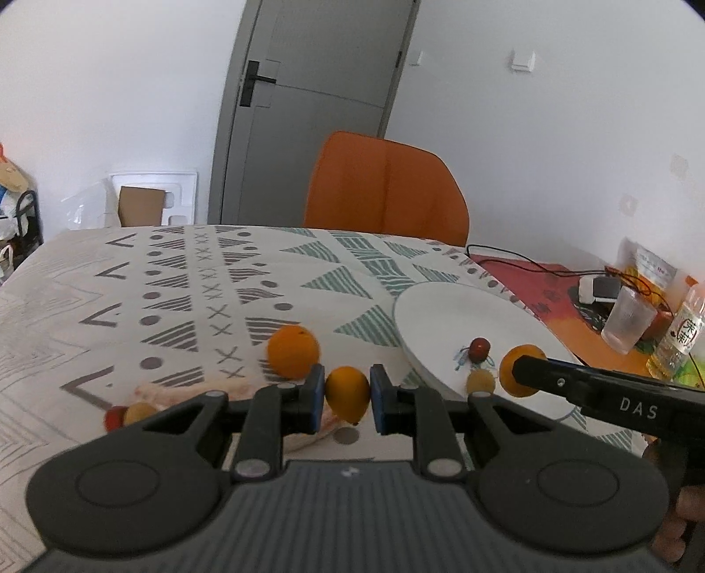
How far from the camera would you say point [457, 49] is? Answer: 1.115 m
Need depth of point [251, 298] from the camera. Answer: 0.310 m
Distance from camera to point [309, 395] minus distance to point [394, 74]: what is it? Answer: -1.399 m
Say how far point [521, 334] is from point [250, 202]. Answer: 1.548 m
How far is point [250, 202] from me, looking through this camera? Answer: 1.611 m
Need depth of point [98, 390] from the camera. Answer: 0.175 m
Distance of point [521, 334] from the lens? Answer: 0.346 m
